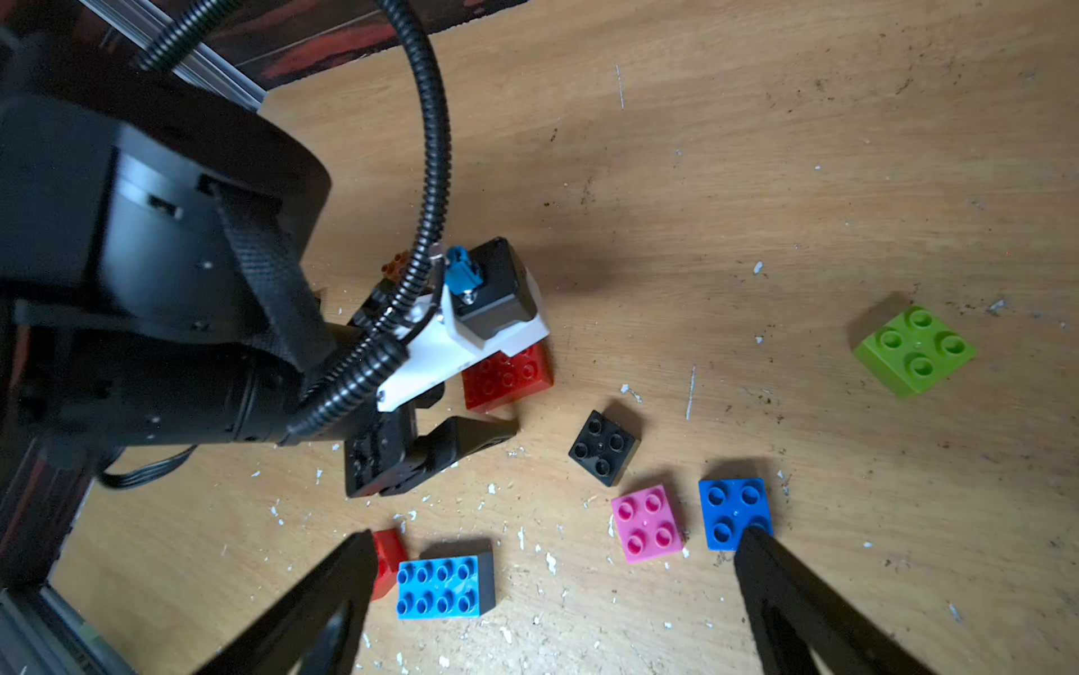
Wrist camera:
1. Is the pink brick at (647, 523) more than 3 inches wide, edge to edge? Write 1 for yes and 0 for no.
0
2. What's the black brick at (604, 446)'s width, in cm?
~3.3 centimeters
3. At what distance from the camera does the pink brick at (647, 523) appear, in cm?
~20.8 centimeters
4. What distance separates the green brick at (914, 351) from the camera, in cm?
~18.4 centimeters
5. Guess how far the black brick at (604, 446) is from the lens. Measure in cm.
~22.9 centimeters
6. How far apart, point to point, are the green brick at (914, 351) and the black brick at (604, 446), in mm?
~161 millimeters
